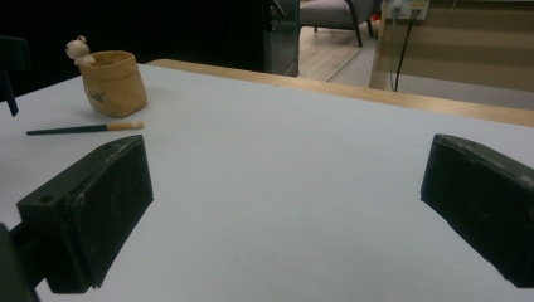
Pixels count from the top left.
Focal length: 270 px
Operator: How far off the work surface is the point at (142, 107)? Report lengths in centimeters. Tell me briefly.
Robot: Its height is 0.0 centimeters.
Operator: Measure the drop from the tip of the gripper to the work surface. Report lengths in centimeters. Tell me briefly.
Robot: I'd estimate 10.9 centimeters.
